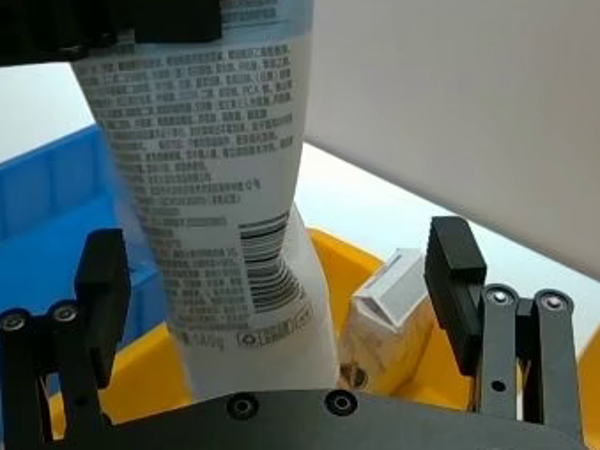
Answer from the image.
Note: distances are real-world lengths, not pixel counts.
the point at [576, 4] to the point at [206, 29] dist - 444 millimeters
more remote of the point at [586, 263] and the point at [576, 4] - the point at [586, 263]
the point at [151, 335] distance to camera - 403 millimeters
the point at [554, 55] observed depth - 532 millimeters
which farther the point at [202, 355] vs the point at [206, 29] - the point at [202, 355]
